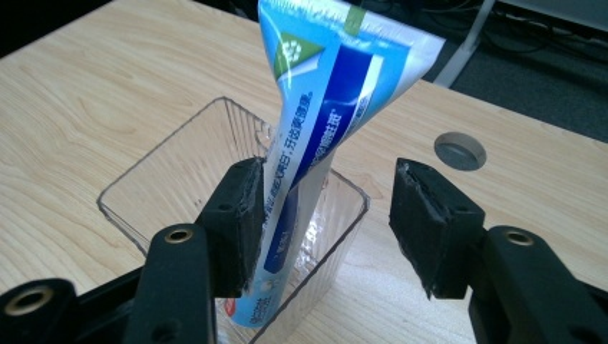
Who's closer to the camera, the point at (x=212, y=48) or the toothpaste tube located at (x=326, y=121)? The toothpaste tube located at (x=326, y=121)
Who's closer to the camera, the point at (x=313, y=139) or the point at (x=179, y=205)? The point at (x=313, y=139)
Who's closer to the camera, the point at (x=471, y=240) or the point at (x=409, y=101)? The point at (x=471, y=240)
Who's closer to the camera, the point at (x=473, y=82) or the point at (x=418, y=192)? The point at (x=418, y=192)
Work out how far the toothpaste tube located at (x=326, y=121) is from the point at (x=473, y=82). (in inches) Approximately 58.8 in
